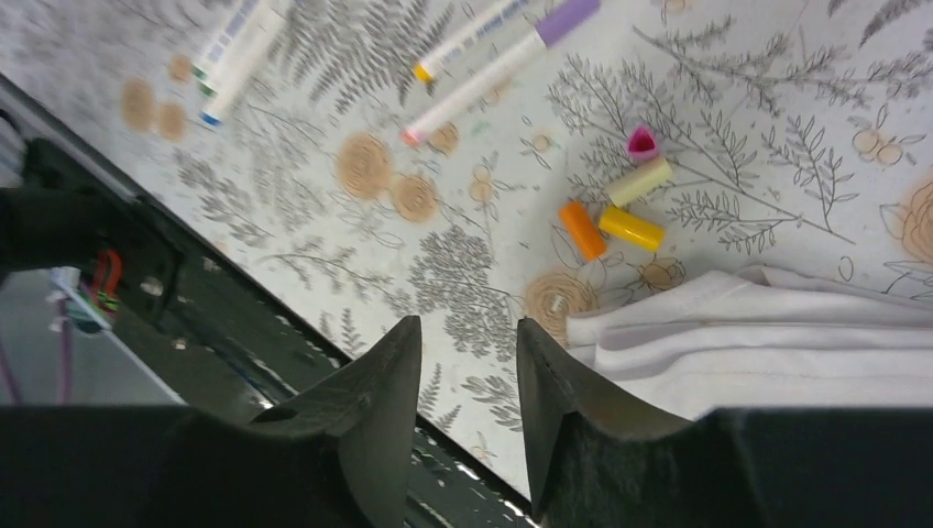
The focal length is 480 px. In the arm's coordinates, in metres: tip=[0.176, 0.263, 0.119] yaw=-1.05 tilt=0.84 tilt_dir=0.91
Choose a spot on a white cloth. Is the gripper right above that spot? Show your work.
White cloth: at (756, 338)
Going straight down, the gripper lands at: (555, 277)
Gap right in the image ≈ 0.094 m
Gap up in the image ≈ -0.018 m
Image right, in the arm's axes = (cos(yaw), sin(yaw)) = (cos(-1.05), sin(-1.05)) = (0.498, -0.867)
Image up, in the arm's axes = (-sin(yaw), cos(yaw)) = (0.867, 0.498)
Move = gap right * image right + gap up * image up = 0.094 * (0.498, -0.867) + (-0.018) * (0.867, 0.498) = (0.031, -0.090) m
Goal = tip + move = (0.176, 0.263) + (0.031, -0.090) = (0.207, 0.173) m
Length of the move = sqrt(0.031^2 + (-0.090)^2) = 0.095 m
Lined up (within 0.02 m)? 0.095 >= 0.02, so no
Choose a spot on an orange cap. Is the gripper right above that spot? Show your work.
Orange cap: at (574, 217)
Going straight down, the gripper lands at: (555, 277)
Gap right in the image ≈ 0.012 m
Gap up in the image ≈ 0.032 m
Image right, in the arm's axes = (cos(yaw), sin(yaw)) = (cos(-1.05), sin(-1.05)) = (0.498, -0.867)
Image up, in the arm's axes = (-sin(yaw), cos(yaw)) = (0.867, 0.498)
Move = gap right * image right + gap up * image up = 0.012 * (0.498, -0.867) + 0.032 * (0.867, 0.498) = (0.034, 0.006) m
Goal = tip + move = (0.176, 0.263) + (0.034, 0.006) = (0.210, 0.269) m
Length of the move = sqrt(0.034^2 + 0.006^2) = 0.035 m
Lined up (within 0.02 m)? 0.035 >= 0.02, so no
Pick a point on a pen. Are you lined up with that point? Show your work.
Pen: at (533, 46)
Going straight down, the gripper lands at: (555, 277)
Gap right in the image ≈ -0.012 m
Gap up in the image ≈ 0.118 m
Image right, in the arm's axes = (cos(yaw), sin(yaw)) = (cos(-1.05), sin(-1.05)) = (0.498, -0.867)
Image up, in the arm's axes = (-sin(yaw), cos(yaw)) = (0.867, 0.498)
Move = gap right * image right + gap up * image up = -0.012 * (0.498, -0.867) + 0.118 * (0.867, 0.498) = (0.096, 0.069) m
Goal = tip + move = (0.176, 0.263) + (0.096, 0.069) = (0.272, 0.332) m
Length of the move = sqrt(0.096^2 + 0.069^2) = 0.118 m
Lined up (within 0.02 m)? 0.118 >= 0.02, so no
